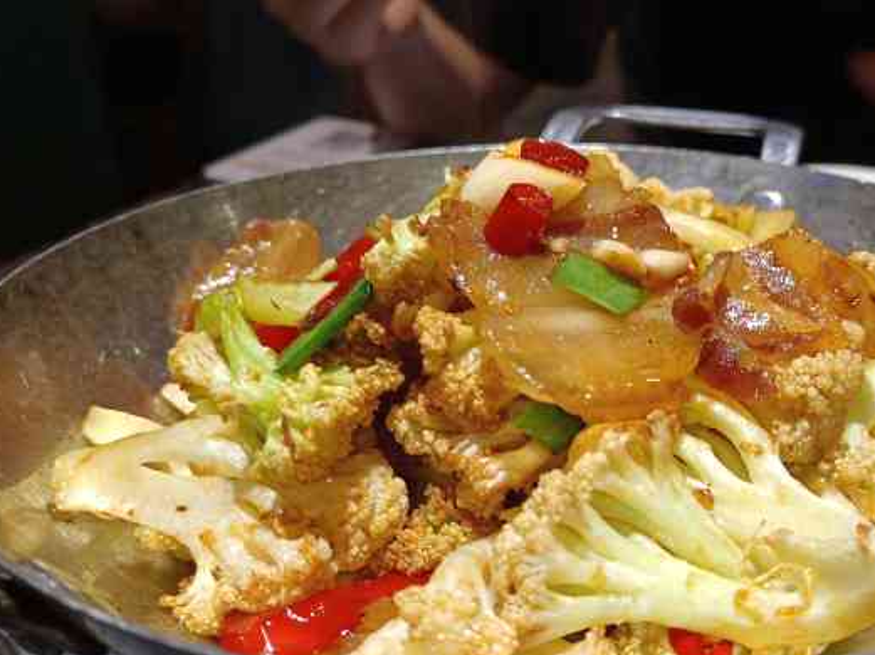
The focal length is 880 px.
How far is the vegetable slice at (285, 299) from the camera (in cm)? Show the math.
Endpoints: (235, 287), (333, 290)
Physical span ~ 2.7 cm
Span in the image = sqrt((333 - 235)**2 + (290 - 287)**2) = 98 px
Distance from the camera = focal length * physical span / span in the image = 880 * 2.7 / 98 = 24.2 cm
